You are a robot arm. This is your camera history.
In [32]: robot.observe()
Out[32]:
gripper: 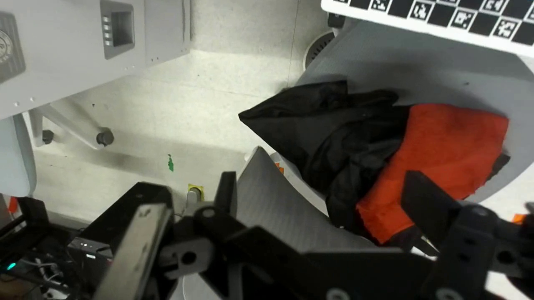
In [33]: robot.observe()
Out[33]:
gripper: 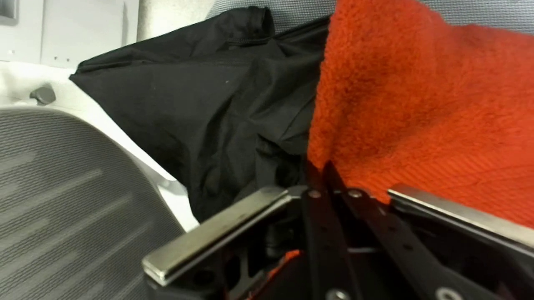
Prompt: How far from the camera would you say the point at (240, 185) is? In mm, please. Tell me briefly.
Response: Roughly 304 millimeters from the viewpoint.

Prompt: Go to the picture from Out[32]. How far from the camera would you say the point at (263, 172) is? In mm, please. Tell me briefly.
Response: 595 millimeters, roughly.

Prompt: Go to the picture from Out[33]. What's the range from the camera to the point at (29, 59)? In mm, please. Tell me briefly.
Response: Depth: 652 millimeters.

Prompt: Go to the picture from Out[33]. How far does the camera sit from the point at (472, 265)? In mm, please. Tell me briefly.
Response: Around 102 millimeters.

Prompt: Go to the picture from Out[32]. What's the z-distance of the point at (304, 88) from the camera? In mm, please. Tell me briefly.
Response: 637 millimeters or so.

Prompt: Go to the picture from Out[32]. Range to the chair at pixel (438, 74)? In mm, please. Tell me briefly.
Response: About 585 millimeters.

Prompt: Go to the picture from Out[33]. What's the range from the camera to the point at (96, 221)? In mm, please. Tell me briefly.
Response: It's 275 millimeters away.

